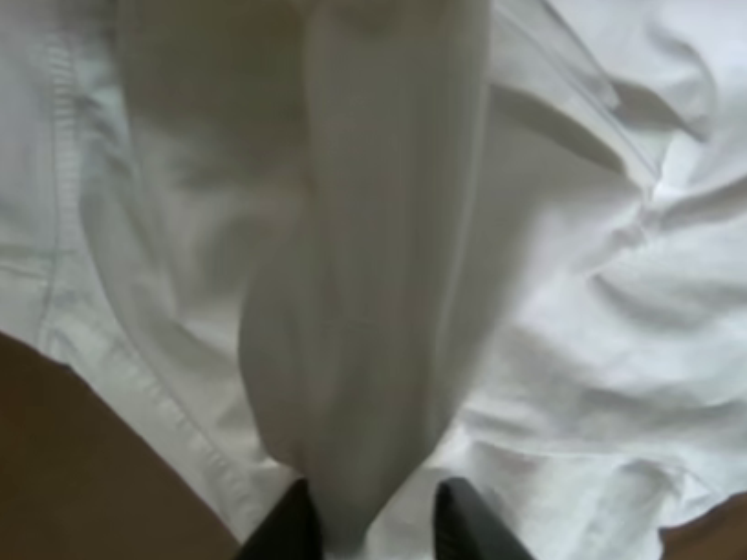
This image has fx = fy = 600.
* **lateral correction for the white cloth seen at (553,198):** right
* **Tool tip up/down in camera frame to the white cloth:** up
